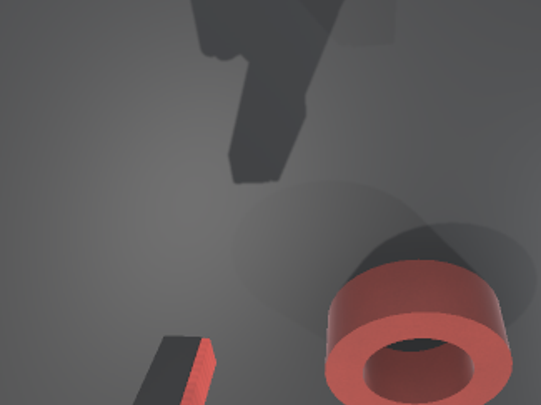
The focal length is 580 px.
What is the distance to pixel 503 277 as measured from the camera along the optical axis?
0.523ft

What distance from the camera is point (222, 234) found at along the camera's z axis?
161mm

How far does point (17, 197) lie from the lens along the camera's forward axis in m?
0.161

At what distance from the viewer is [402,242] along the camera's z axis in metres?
0.156

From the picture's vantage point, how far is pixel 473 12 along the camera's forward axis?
11.3 centimetres

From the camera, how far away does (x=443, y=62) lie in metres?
0.121

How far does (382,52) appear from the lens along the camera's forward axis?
0.399ft

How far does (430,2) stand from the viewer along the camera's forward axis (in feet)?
0.371
